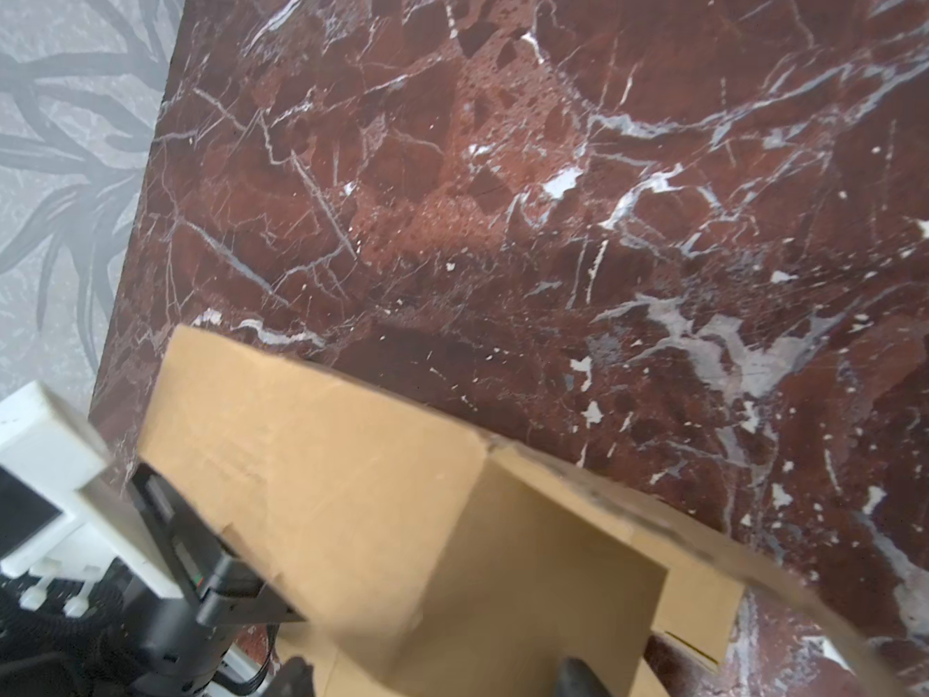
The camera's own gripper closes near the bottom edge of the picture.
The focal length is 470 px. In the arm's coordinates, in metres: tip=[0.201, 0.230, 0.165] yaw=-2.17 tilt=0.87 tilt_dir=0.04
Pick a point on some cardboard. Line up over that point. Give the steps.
Cardboard: at (466, 559)
Where the gripper would land: (432, 679)
Error right in the picture ~ 0.009 m
Error up in the picture ~ 0.023 m
Picture right, in the arm's axes = (cos(yaw), sin(yaw)) = (cos(-2.17), sin(-2.17)) = (-0.564, -0.826)
Picture up, in the arm's axes = (-sin(yaw), cos(yaw)) = (0.826, -0.564)
Move = error right * picture right + error up * picture up = 0.009 * (-0.564, -0.826) + 0.023 * (0.826, -0.564) = (0.014, -0.020) m
Goal = tip + move = (0.201, 0.230) + (0.014, -0.020) = (0.215, 0.210) m
Distance to move = sqrt(0.014**2 + (-0.020)**2) = 0.024 m
Lined up before moving (within 0.02 m)? 0.024 >= 0.02, so no
